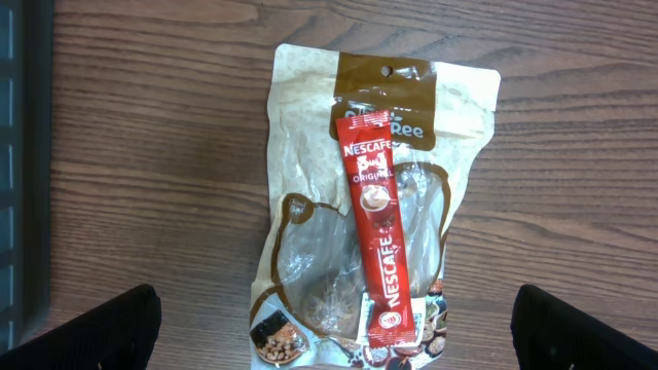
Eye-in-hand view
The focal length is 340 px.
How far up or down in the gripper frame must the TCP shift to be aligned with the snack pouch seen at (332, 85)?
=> Up by 1.4 in
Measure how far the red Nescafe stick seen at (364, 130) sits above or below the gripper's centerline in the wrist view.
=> Up by 0.5 in
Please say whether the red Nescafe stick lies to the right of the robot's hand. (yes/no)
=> Yes
